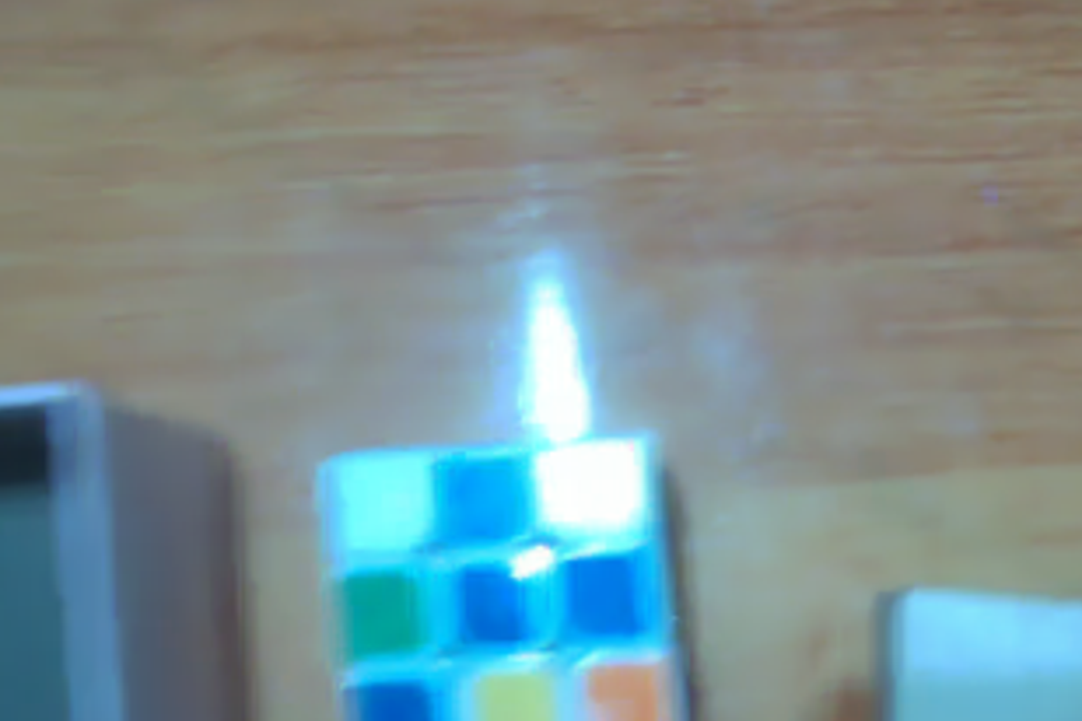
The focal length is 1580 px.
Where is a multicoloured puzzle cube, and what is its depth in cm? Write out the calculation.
Pixel: (488, 540)
Opposite edges: (336, 621), (670, 587)
Apparent span = sqrt((670 - 336)**2 + (621 - 587)**2) = 336 px
Real span ~ 5.7 cm
Distance = focal length * real span / apparent span = 1580 * 5.7 / 336 = 26.8 cm
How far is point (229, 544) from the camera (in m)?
0.324
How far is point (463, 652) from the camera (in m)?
0.266
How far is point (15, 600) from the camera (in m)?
0.324
